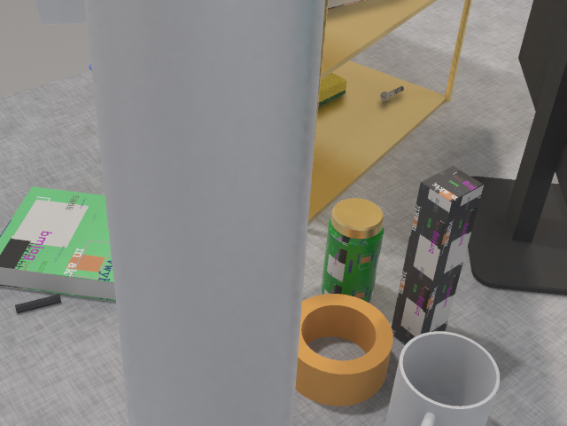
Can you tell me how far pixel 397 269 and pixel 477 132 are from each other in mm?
357

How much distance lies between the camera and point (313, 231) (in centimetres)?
99.3

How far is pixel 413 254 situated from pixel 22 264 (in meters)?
0.430

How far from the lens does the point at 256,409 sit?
345 millimetres

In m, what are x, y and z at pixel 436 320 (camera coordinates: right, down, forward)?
(0.162, 0.114, 0.829)

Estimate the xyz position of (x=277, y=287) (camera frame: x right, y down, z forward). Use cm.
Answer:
(-0.2, 3.0, 31.4)

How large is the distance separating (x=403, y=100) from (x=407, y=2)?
238mm

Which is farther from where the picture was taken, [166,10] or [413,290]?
[413,290]

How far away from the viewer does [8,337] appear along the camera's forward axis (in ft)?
2.711

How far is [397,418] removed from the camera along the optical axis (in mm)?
726

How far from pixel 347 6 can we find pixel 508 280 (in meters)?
0.400

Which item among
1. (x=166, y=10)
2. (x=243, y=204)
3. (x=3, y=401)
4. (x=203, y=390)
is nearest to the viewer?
(x=166, y=10)

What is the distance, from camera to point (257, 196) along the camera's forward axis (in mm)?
279

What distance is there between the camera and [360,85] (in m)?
1.281

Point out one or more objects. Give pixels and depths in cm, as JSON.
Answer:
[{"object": "jar", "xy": [353, 248], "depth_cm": 82.7}, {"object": "box", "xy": [435, 253], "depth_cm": 75.5}]

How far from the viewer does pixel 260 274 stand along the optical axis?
301 millimetres

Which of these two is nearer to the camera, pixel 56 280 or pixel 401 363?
pixel 401 363

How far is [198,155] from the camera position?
26.3 cm
